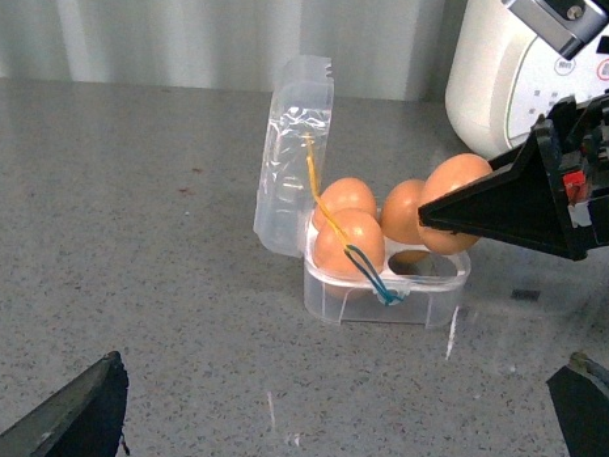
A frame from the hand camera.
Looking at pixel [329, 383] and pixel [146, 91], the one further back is pixel [146, 91].
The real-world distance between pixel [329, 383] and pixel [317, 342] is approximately 3.2 cm.
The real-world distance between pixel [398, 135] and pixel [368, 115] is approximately 7.8 cm.
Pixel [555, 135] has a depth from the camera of 24.3 cm.
